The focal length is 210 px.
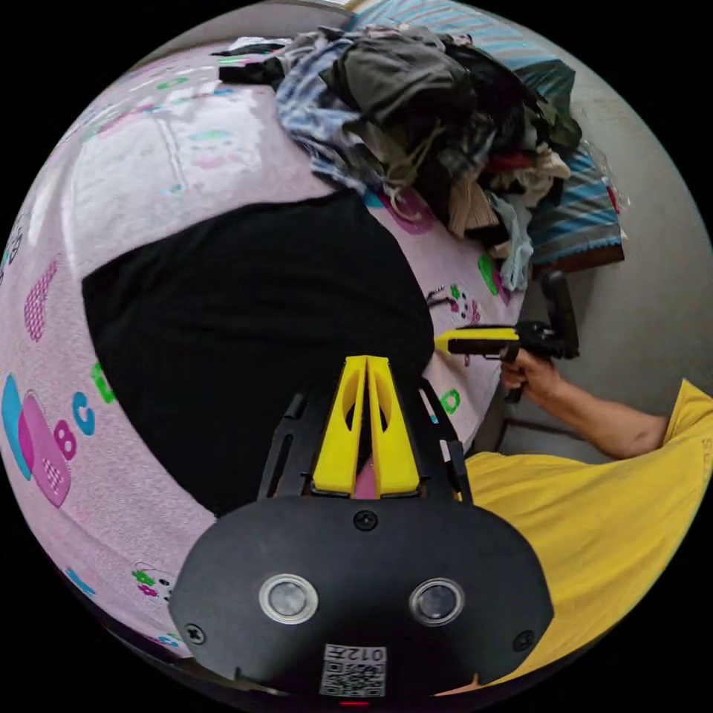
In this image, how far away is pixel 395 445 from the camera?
7.5 centimetres

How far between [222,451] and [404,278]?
0.354 metres

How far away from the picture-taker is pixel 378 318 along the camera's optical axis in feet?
0.986

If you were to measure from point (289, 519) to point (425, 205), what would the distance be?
682 millimetres

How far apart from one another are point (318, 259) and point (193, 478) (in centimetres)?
31.1

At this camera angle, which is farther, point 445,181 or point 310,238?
point 445,181

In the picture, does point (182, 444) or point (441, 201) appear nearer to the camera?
point (182, 444)

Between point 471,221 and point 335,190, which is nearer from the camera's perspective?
point 335,190

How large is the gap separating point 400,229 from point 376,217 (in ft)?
0.216

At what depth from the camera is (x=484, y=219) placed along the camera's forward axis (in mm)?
539

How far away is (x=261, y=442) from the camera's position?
216 mm

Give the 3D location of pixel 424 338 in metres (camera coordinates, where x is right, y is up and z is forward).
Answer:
(0.107, 0.040, 0.335)

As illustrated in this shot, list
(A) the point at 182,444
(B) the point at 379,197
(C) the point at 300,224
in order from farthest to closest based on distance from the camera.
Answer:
(B) the point at 379,197 → (C) the point at 300,224 → (A) the point at 182,444

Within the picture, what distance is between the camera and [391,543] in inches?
1.61

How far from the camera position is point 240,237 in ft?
0.669

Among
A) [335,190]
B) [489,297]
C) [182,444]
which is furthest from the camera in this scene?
[489,297]

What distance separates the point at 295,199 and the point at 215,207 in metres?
0.130

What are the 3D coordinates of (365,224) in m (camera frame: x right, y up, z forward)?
(0.011, 0.225, 0.301)

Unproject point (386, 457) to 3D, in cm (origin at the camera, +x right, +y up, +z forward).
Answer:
(1.0, -3.4, 7.1)

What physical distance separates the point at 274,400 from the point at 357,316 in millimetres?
154

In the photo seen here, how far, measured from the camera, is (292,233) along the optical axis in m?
0.242

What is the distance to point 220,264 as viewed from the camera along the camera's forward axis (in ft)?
0.633

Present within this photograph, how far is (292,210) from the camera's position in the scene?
245mm
